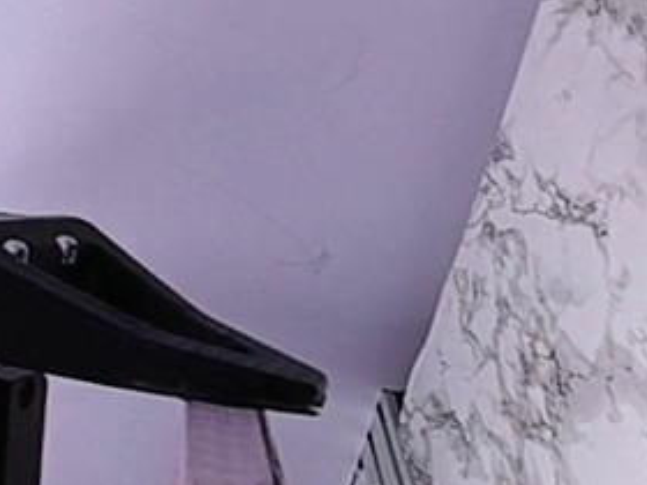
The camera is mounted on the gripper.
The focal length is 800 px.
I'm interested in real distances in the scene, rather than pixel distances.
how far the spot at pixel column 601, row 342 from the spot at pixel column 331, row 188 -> 0.285 m
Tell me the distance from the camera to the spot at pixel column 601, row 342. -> 0.335 m
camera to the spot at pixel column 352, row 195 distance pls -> 0.584 m
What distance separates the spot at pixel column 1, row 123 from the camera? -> 0.547 m
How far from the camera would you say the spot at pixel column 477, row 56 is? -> 0.547 m
